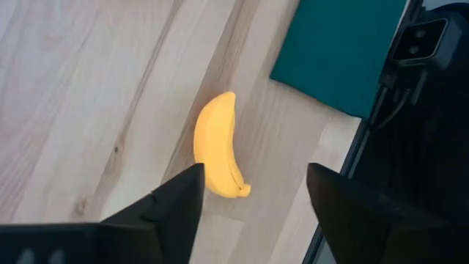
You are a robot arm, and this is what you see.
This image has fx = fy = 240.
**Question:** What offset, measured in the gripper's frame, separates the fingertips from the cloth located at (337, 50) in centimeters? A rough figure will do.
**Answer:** right: 9 centimeters; up: 5 centimeters; forward: 16 centimeters

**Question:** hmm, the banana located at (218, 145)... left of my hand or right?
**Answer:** left

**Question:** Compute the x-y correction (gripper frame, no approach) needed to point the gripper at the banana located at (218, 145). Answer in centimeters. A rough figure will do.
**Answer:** left: 3 centimeters; down: 2 centimeters

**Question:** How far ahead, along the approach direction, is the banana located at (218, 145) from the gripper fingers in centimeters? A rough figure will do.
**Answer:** about 9 centimeters

